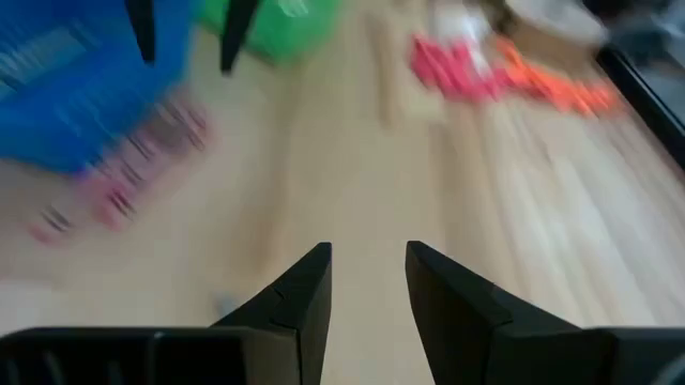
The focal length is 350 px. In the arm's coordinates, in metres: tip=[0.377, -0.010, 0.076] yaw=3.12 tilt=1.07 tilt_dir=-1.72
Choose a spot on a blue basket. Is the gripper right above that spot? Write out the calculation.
Blue basket: at (60, 60)
Where the gripper would land: (323, 339)
Offset right in the image ~ -0.202 m
Offset up in the image ~ 0.179 m
Image right, in the arm's axes = (cos(yaw), sin(yaw)) = (cos(3.12), sin(3.12)) = (-1.000, 0.022)
Image up, in the arm's axes = (-sin(yaw), cos(yaw)) = (-0.022, -1.000)
Move = offset right * image right + offset up * image up = -0.202 * (-1.000, 0.022) + 0.179 * (-0.022, -1.000) = (0.198, -0.183) m
Target = tip + move = (0.377, -0.010) + (0.198, -0.183) = (0.575, -0.193) m
Length of the move = sqrt(0.198**2 + (-0.183)**2) = 0.270 m
Lined up (within 0.02 m)? 0.270 >= 0.02, so no
